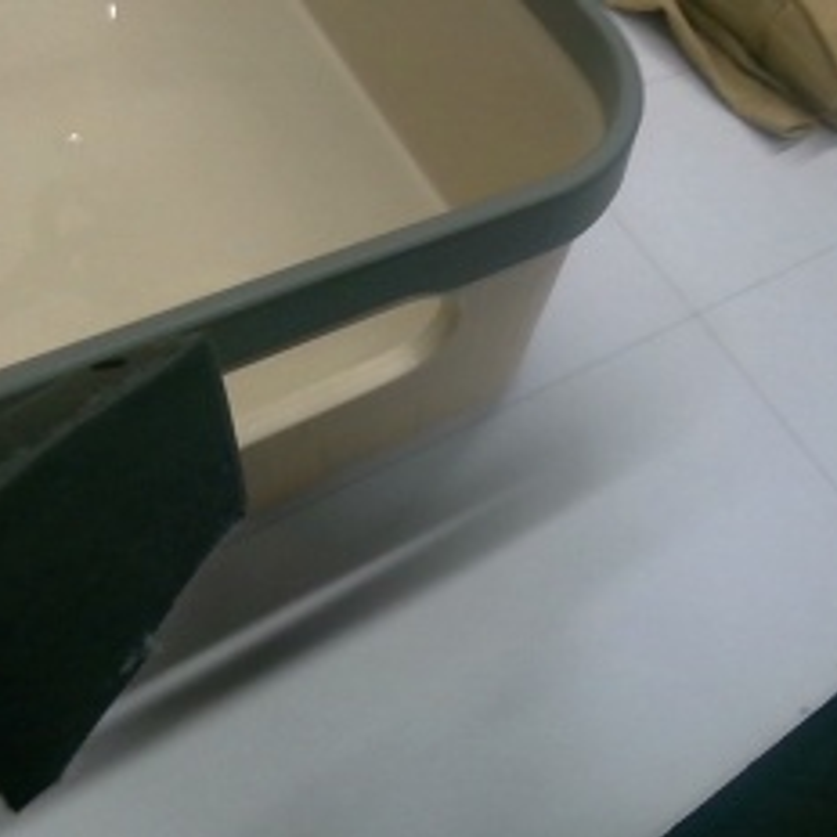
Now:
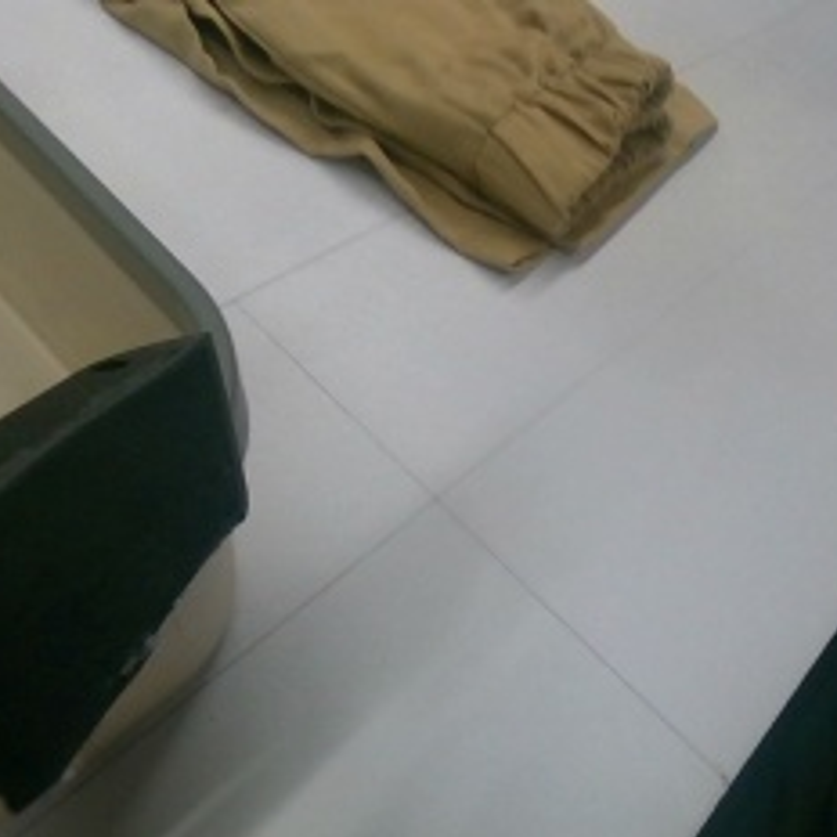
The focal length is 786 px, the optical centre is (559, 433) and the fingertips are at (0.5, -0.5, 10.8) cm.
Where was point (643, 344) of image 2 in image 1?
out of view
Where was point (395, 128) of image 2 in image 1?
out of view
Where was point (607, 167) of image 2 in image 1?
out of view
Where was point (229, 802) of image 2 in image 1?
[504, 506]
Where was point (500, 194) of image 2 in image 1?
[784, 62]
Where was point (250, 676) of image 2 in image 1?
[530, 416]
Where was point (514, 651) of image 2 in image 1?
[751, 453]
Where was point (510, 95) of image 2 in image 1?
out of view
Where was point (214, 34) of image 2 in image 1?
out of view
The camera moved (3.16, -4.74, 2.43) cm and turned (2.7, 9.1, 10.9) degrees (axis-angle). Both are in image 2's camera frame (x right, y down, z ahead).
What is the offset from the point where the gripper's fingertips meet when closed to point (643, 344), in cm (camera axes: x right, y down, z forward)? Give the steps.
In image 1: out of view, so can't triangulate
Depth by eye ≈ 27.2 cm
Right of the camera = (x - centre x) · depth / focal length = (643 - 559) · 27.2 / 786 = 2.9 cm
Down from the camera = (y - centre y) · depth / focal length = (344 - 433) · 27.2 / 786 = -3.1 cm
From the fingertips = (right, down, depth) - fingertips = (2.9, -3.1, 27.2) - (0.5, -0.5, 10.8) = (2.4, -2.6, 16.4) cm
Between the fingers? no
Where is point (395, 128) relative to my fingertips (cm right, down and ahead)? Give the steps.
In image 1: out of view, so can't triangulate
Depth by eye ≈ 27.4 cm
Right of the camera = (x - centre x) · depth / focal length = (395 - 559) · 27.4 / 786 = -5.7 cm
Down from the camera = (y - centre y) · depth / focal length = (128 - 433) · 27.4 / 786 = -10.6 cm
From the fingertips = (right, down, depth) - fingertips = (-5.7, -10.6, 27.4) - (0.5, -0.5, 10.8) = (-6.2, -10.1, 16.6) cm
Between the fingers? no
